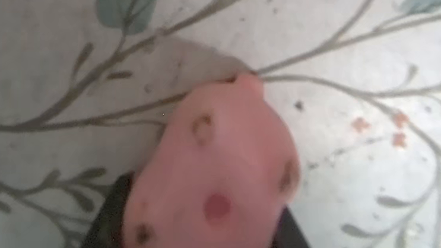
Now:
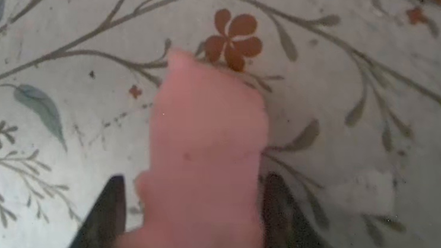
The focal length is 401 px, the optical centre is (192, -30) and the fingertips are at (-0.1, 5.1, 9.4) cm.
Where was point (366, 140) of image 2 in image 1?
out of view
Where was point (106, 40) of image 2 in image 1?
[327, 64]
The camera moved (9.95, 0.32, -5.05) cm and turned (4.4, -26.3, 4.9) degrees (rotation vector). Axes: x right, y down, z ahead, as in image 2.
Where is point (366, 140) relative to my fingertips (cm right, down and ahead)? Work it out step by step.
Match in image 1: out of view, so can't triangulate
Depth by eye ≈ 9.1 cm
Right of the camera ≈ 4.0 cm
Down from the camera ≈ 3.6 cm
Offset = (right, down, depth) − fingertips = (4.0, 3.6, 9.1) − (-0.1, 5.1, 9.4) = (4.1, -1.5, -0.3) cm
Would the fingertips close on that exact spot? maybe
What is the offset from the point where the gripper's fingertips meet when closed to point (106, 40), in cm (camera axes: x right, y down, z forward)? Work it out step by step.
Match in image 1: (327, 64)
Lens distortion: small
Without the rotation = (327, 64) rotated by (-4.4, 26.3, -4.9) degrees = (614, 111)
Shift in x = 614 − 106 = 508 px
Pixels from centre = 614 − 192 = 422 px
Depth = (focal length × move right − pixels from centre × move ahead) ÷ shift = (401 × 9.95 − 422 × (-5.05)) ÷ 508 = (3989.95 − (-2131.1)) ÷ 508 = 6121.05 ÷ 508 = 12.0 cm
Right of the camera = (x − centre x) × depth ÷ focal length = (106 − 192) × 12.0 ÷ 401 = -2.6 cm
Down from the camera = (y − centre y) × depth ÷ focal length = (40 − (-30)) × 12.0 ÷ 401 = 2.1 cm
Offset = (right, down, depth) − fingertips = (-2.6, 2.1, 12.0) − (-0.1, 5.1, 9.4) = (-2.5, -3.0, 2.6) cm
Would the fingertips close on that exact spot? no
